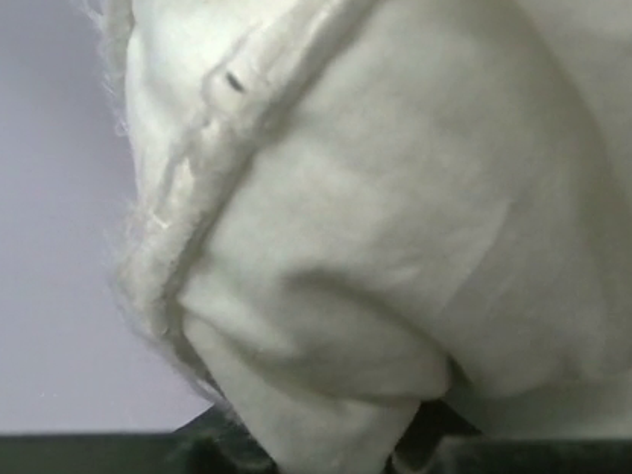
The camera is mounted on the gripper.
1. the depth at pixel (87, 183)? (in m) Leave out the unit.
0.30
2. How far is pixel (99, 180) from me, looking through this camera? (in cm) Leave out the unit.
31
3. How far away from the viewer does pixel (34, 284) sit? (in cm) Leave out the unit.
27
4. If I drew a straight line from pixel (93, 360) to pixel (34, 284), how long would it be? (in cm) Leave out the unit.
4
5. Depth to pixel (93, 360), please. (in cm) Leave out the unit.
28
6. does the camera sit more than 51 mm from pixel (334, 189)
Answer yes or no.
yes
